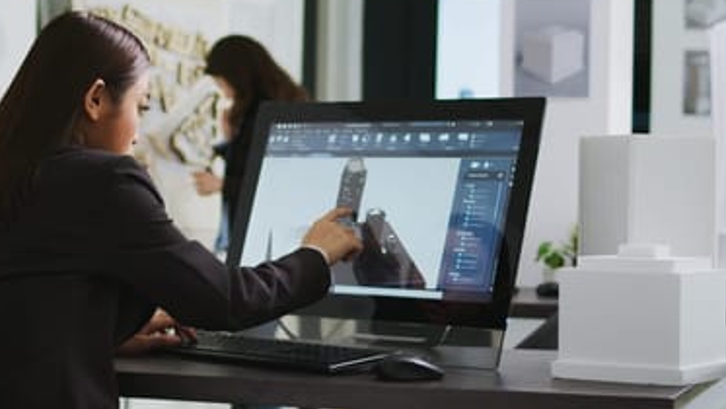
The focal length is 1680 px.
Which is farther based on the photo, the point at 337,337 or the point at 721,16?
the point at 721,16

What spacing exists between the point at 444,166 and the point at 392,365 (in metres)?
0.42

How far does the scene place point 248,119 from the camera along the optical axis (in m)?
4.85

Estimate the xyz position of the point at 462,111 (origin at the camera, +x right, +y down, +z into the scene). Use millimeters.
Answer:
(132, -123, 2250)

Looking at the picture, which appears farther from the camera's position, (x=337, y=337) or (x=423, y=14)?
(x=423, y=14)

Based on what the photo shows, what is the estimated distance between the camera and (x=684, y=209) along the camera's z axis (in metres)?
2.18

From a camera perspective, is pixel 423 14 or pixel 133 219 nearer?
pixel 133 219

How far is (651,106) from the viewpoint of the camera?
8.50m

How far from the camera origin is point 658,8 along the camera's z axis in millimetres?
8342

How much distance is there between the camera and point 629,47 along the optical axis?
191 inches

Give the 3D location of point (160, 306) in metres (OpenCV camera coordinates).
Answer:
(-0.23, 0.12, 1.92)

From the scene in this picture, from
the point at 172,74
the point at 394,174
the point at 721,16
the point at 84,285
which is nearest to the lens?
the point at 84,285

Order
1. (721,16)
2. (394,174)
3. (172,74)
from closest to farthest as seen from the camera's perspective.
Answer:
(394,174), (172,74), (721,16)

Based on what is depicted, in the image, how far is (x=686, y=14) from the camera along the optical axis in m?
8.26

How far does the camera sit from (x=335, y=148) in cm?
233

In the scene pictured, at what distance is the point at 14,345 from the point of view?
5.96ft

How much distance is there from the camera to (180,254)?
73.6 inches

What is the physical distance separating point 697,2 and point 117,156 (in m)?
6.65

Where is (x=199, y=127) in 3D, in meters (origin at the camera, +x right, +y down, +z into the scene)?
(-0.62, -0.29, 6.30)

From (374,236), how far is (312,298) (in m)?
0.23

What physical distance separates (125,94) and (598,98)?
2.75 metres

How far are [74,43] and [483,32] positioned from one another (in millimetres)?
7548

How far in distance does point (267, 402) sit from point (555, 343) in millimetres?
1228
